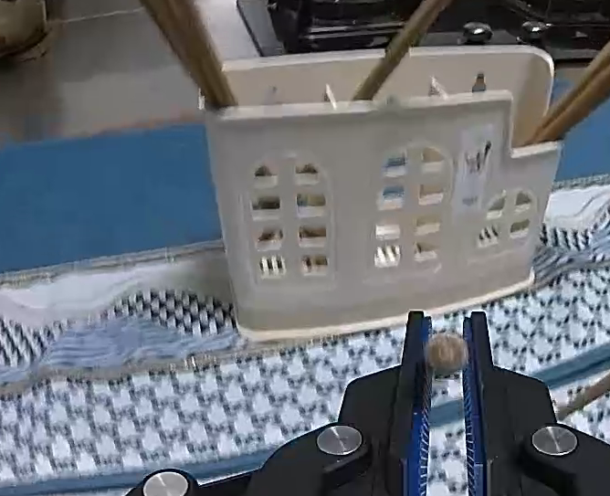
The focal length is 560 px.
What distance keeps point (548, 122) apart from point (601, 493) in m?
0.26

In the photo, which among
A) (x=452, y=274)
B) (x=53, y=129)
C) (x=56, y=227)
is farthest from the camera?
(x=53, y=129)

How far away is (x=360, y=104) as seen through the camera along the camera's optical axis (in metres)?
0.24

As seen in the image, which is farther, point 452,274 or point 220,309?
point 220,309

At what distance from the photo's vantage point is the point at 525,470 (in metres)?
0.07

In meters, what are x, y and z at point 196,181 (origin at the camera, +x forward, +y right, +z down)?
(0.449, -0.088, -0.051)

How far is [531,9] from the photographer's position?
88.8 cm

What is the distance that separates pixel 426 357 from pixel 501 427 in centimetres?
2.7

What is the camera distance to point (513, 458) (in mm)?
77

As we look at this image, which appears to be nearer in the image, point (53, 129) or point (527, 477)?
point (527, 477)

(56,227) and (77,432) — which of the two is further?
(56,227)

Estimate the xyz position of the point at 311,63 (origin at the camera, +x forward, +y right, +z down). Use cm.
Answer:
(28.8, 0.1, -9.6)

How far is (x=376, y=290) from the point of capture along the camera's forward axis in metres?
0.31

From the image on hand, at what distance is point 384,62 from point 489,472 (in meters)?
0.19

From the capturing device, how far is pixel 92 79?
0.71m

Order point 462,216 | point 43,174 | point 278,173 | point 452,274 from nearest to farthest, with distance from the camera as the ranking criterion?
point 278,173, point 462,216, point 452,274, point 43,174

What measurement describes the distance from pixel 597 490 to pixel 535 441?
0.01m

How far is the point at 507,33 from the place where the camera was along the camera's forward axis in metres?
0.83

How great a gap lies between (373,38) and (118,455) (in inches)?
27.25

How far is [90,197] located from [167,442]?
9.25 inches

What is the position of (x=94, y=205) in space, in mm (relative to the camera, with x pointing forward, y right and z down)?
(429, -170, -30)

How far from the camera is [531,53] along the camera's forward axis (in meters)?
0.30

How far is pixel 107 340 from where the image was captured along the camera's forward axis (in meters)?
0.33
